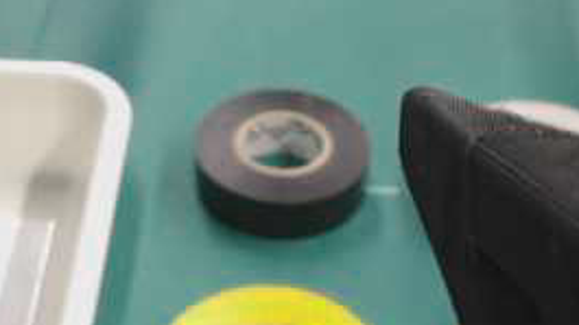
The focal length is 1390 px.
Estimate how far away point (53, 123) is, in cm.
55.5
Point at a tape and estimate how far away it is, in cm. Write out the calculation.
Position in the image: (280, 153)
Opposite edges: (197, 164), (368, 164)
Apparent size = 368 − 197 = 171 px
True size ≈ 6.4 cm
Depth = focal length × true size / apparent size = 1390 × 6.4 / 171 = 52.0 cm
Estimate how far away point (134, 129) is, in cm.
57.1
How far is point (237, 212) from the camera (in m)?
0.515
